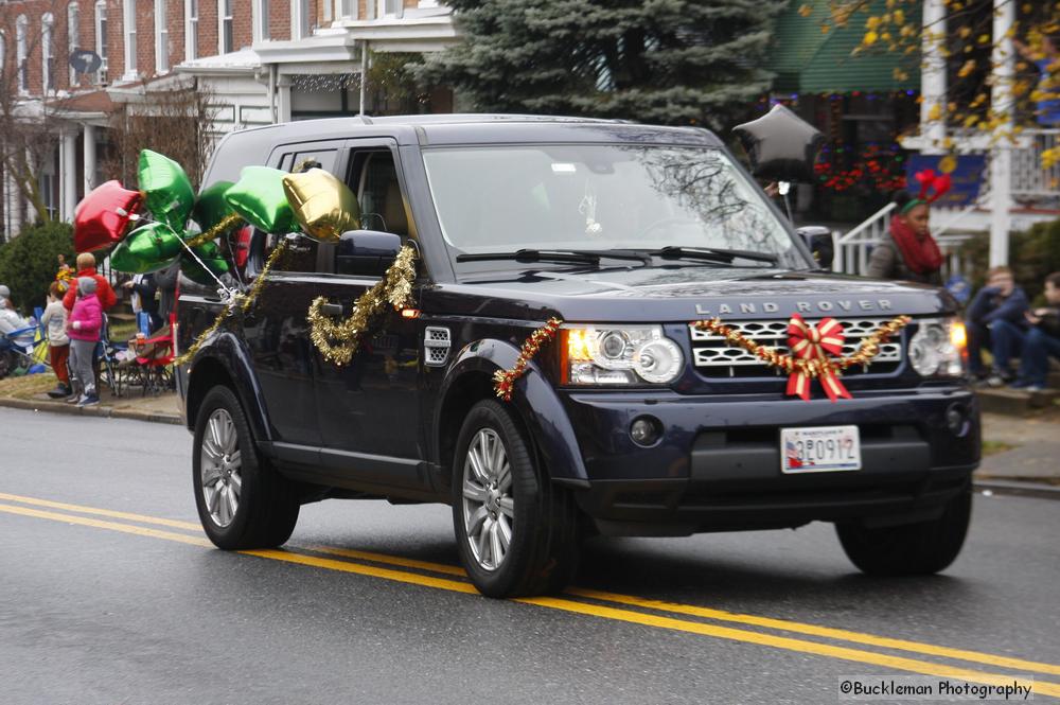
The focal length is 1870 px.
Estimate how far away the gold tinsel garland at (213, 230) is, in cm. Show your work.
Edge pixels: (188, 246), (240, 215)
True size ≈ 32.1 cm
Size in the image = √((240 - 188)² + (246 - 215)²) = 61 px
Depth = focal length × true size / size in the image = 1870 × 32.1 / 61 = 984.0 cm
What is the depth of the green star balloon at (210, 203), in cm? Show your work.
Edge pixels: (211, 184), (211, 228)
True size ≈ 23.6 cm
Size in the image = 228 - 184 = 44 px
Depth = focal length × true size / size in the image = 1870 × 23.6 / 44 = 1003.0 cm
